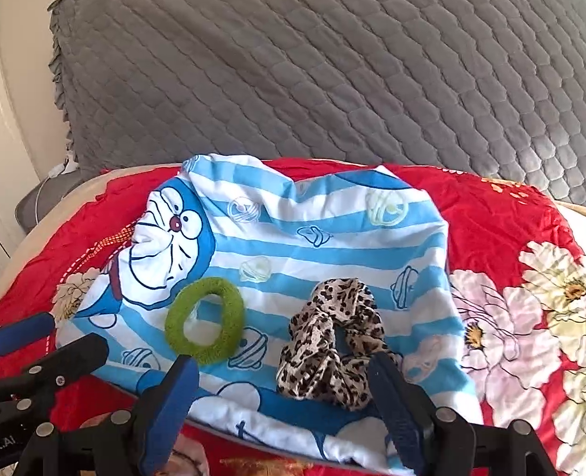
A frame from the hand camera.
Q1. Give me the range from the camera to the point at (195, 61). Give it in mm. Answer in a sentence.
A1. From where the picture was taken, the point at (195, 61) is about 461 millimeters away.

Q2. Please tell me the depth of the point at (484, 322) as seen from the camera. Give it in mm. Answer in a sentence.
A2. The depth of the point at (484, 322) is 196 millimeters.

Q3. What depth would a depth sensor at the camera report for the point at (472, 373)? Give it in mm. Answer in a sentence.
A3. The point at (472, 373) is at a depth of 166 millimeters.

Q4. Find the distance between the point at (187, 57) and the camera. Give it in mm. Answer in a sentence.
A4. The point at (187, 57) appears at a camera distance of 457 millimeters.

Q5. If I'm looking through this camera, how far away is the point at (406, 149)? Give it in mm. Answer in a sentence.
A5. The point at (406, 149) sits 469 millimeters from the camera.

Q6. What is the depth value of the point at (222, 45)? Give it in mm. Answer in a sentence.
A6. The camera is separated from the point at (222, 45) by 435 millimeters.

